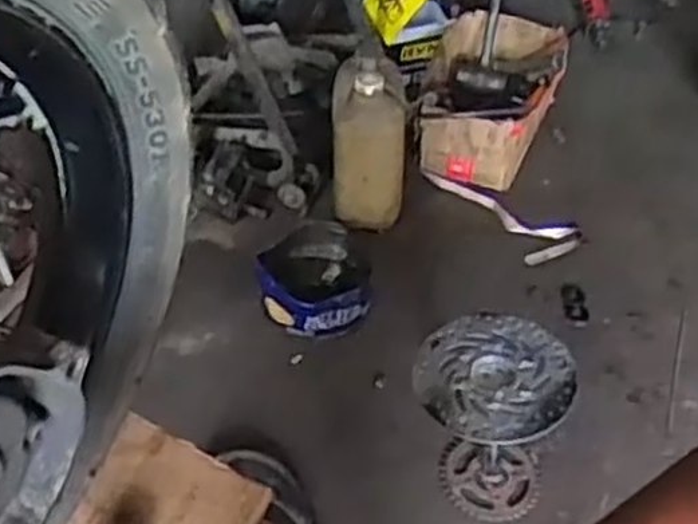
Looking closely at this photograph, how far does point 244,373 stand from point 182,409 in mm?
121

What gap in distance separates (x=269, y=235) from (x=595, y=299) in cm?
59.0

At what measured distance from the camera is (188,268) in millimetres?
1727

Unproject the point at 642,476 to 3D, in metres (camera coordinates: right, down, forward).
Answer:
(0.434, 0.317, 1.487)

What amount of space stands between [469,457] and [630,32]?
1219 mm

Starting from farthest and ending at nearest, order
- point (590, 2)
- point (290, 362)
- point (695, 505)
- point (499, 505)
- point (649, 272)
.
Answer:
point (590, 2) > point (649, 272) > point (290, 362) > point (499, 505) > point (695, 505)

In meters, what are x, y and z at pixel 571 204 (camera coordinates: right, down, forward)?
(0.420, -0.109, 1.887)

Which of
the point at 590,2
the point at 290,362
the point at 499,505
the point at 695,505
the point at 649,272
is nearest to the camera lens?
the point at 695,505

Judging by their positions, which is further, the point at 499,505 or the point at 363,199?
the point at 363,199

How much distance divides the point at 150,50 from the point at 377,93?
45.80 inches

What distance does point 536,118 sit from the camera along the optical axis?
1.96 meters

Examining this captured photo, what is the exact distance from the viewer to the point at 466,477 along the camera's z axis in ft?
4.83

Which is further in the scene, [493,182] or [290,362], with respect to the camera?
[493,182]

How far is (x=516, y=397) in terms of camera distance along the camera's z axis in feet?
4.17

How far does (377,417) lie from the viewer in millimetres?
1594

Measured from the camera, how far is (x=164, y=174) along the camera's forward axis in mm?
531

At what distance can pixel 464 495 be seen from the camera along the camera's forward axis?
1448mm

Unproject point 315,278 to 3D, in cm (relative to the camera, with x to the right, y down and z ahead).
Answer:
(-6.0, 2.8, 178.1)

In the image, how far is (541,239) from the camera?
1.79 metres

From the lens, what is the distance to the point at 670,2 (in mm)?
2433

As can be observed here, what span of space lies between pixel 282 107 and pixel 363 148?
24.7cm

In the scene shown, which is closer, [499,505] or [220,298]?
[499,505]

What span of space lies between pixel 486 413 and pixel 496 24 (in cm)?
98.9
